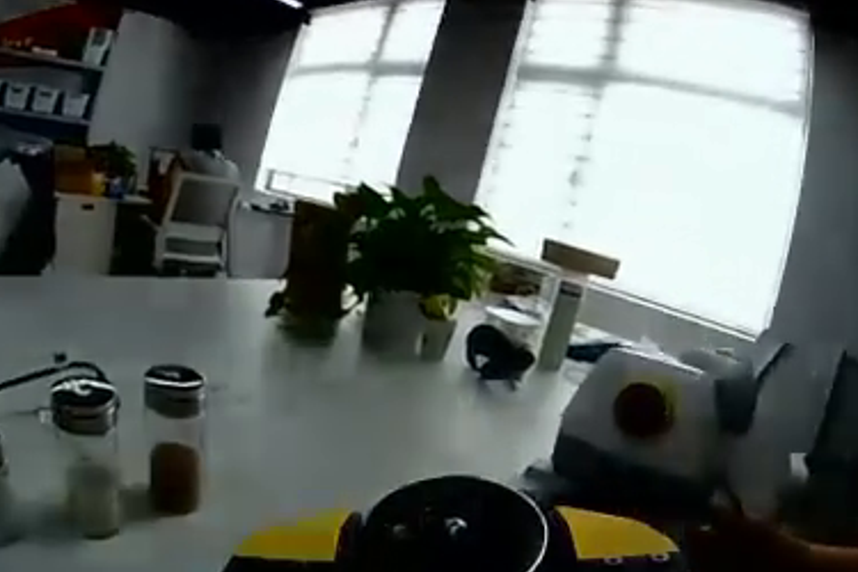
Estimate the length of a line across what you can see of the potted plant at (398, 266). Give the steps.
True size ≈ 29.3 cm
Edges: (350, 274), (485, 254)
Size in the image = sqrt((485 - 350)^2 + (274 - 254)^2) = 136 px
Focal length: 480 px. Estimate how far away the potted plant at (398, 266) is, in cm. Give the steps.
Distance = focal length * true size / size in the image = 480 * 29.3 / 136 = 103.4 cm
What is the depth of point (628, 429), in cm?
19.3
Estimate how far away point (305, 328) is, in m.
1.021
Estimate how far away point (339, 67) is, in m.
3.558
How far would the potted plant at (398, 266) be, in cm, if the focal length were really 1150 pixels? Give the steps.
Distance = focal length * true size / size in the image = 1150 * 29.3 / 136 = 247.8 cm
